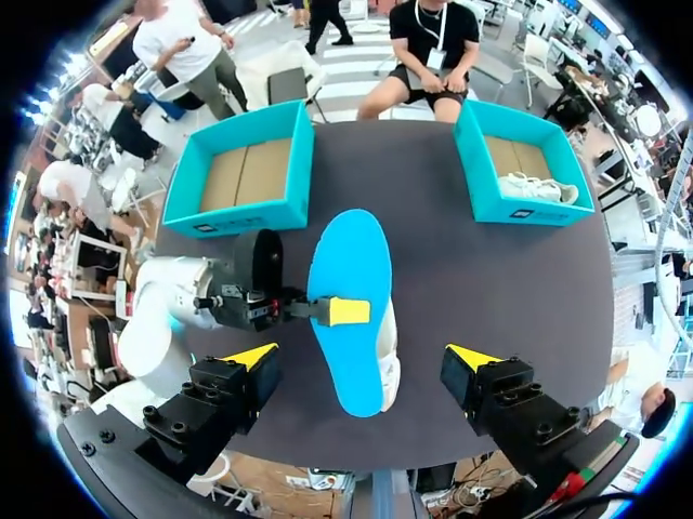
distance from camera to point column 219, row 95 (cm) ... 109.1
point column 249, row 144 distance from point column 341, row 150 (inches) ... 11.7
